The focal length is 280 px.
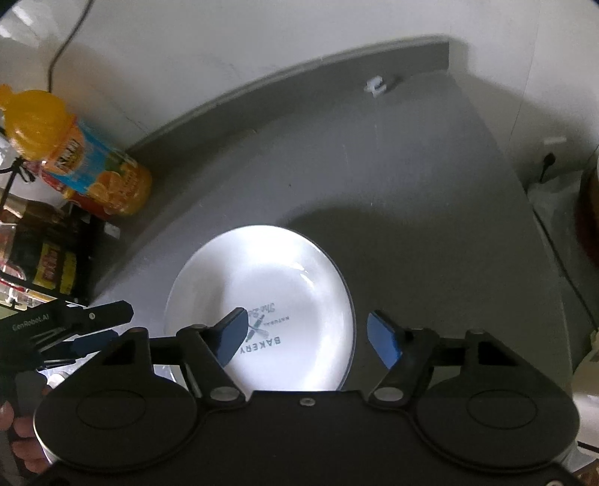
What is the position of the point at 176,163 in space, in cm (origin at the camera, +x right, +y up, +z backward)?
(-19.1, 11.4, -35.7)

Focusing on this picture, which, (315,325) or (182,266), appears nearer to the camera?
(315,325)

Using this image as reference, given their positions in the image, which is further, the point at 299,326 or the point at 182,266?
the point at 182,266

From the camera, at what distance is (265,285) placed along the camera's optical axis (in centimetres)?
24.4

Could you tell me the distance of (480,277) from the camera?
193 mm

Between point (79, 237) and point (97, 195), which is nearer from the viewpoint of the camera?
point (97, 195)

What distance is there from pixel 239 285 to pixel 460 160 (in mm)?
245

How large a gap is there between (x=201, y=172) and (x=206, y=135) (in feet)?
0.19

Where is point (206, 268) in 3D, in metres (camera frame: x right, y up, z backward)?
(-0.096, -0.025, -0.248)

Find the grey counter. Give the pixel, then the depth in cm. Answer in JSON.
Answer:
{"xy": [411, 224], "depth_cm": 22.7}

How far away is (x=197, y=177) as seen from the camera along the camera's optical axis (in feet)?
1.08

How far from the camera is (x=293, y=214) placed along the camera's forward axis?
265 millimetres

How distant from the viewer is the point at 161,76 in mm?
251

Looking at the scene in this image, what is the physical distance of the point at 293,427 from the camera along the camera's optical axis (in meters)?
0.04

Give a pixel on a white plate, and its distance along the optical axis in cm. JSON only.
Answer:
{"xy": [269, 283], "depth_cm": 24.3}

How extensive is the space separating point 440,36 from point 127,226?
0.50 m

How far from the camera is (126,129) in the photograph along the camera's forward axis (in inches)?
12.15

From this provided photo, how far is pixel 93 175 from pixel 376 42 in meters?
0.38

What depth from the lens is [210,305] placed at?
0.25m
